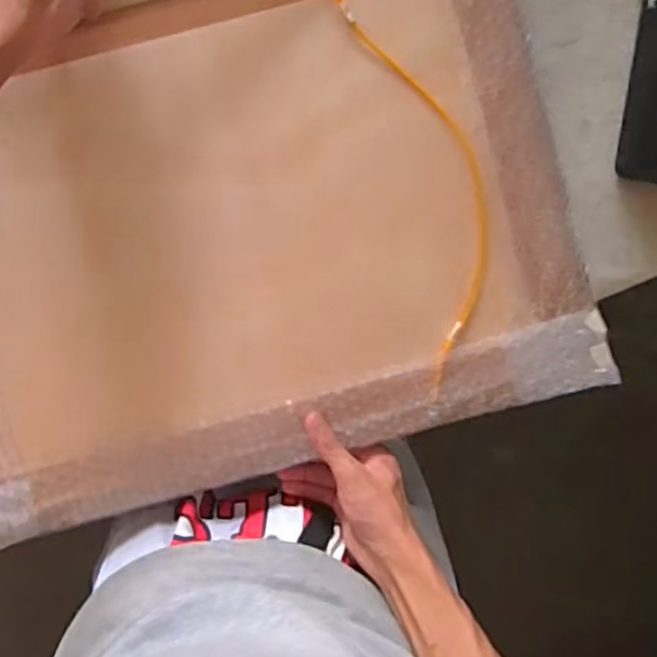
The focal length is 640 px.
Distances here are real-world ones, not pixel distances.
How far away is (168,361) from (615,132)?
42.5cm

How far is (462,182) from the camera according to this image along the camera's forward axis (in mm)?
520

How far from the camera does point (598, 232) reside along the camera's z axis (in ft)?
1.865

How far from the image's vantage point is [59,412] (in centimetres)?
52.0

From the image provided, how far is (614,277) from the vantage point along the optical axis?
58.2cm

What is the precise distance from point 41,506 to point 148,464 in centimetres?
9.2

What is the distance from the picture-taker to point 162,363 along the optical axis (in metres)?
0.529

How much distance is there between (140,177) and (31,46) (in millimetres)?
136

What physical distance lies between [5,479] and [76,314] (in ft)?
0.469

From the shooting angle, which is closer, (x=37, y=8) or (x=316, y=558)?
(x=37, y=8)

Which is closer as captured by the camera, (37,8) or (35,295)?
(37,8)

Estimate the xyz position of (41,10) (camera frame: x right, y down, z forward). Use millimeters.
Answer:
(-191, -211, 372)

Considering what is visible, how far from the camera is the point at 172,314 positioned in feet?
1.719

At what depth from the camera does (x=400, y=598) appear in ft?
1.651

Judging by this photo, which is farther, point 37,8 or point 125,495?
point 125,495

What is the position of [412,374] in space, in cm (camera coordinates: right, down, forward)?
(6.3, 2.9, 54.2)

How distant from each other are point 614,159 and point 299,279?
11.38 inches

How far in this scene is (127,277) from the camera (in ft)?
1.682

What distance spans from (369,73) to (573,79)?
0.184 metres

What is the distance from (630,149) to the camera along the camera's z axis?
0.539 m

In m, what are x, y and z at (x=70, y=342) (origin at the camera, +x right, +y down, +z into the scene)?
(-0.215, 0.007, 0.513)
